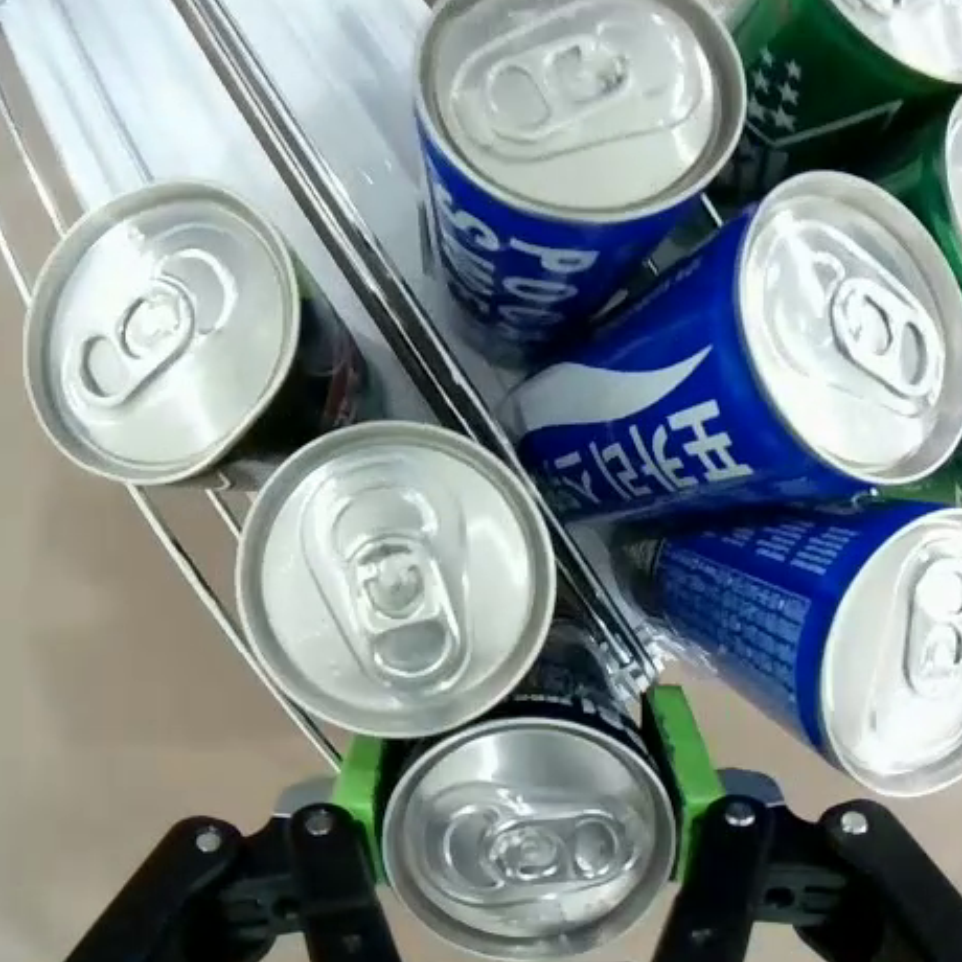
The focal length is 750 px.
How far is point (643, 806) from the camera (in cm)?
11.4
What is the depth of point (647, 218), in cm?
10.9
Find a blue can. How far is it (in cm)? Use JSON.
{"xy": [791, 364], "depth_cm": 10.7}
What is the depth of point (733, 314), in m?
0.105
